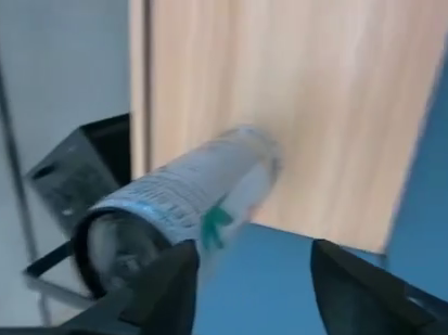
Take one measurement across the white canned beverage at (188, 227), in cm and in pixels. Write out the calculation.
Real size ≈ 4.9 cm
Edges: (158, 169), (210, 268)
Size in the image = sqrt((210 - 158)^2 + (268 - 169)^2) = 112 px
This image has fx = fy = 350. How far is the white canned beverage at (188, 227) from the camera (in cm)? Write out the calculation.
Distance from the camera = focal length * real size / size in the image = 350 * 4.9 / 112 = 15.3 cm
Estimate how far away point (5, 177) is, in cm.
161.2
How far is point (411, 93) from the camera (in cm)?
20.6
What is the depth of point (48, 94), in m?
1.347
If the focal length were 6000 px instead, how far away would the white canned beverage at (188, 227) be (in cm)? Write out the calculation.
Distance from the camera = focal length * real size / size in the image = 6000 * 4.9 / 112 = 262.5 cm
